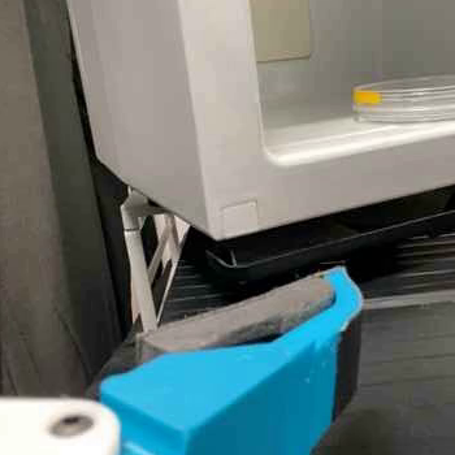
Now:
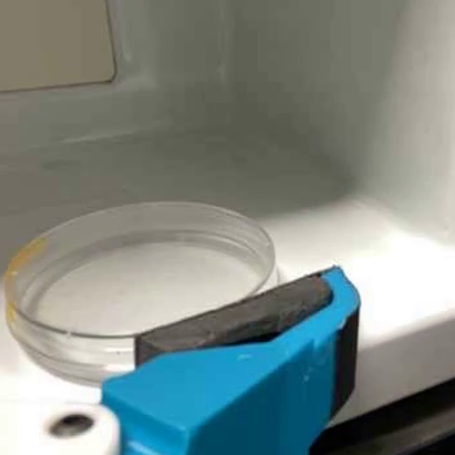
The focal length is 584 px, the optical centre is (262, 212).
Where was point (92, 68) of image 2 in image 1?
[298, 48]
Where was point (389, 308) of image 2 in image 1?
out of view
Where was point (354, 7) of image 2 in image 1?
out of view
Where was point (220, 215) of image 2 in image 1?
[439, 82]
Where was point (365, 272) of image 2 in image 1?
out of view
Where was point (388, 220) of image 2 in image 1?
out of view
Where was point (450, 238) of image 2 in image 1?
out of view
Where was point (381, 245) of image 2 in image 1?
out of view
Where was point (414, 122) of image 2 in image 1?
out of view
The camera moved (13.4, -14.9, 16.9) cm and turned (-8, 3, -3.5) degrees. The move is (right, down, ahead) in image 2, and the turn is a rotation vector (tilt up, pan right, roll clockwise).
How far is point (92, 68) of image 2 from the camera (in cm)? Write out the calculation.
Same point in image 1: (298, 48)
Lens distortion: small
Without the rotation = (298, 48) rotated by (8, -3, 3.5) degrees = (281, -42)
Parallax in x = 281 - 92 = 189 px
Pixels from centre = 281 - 262 = 19 px
Depth = (focal length × move right - pixels from centre × move ahead) / parallax = (584 × 13.4 - 19 × 16.9) / 189 = (7825.6 - 321.1) / 189 = 7504.5 / 189 = 39.7 cm
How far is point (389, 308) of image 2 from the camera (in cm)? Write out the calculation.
Same point in image 1: out of view, so can't triangulate
Estimated depth ≈ 21.6 cm
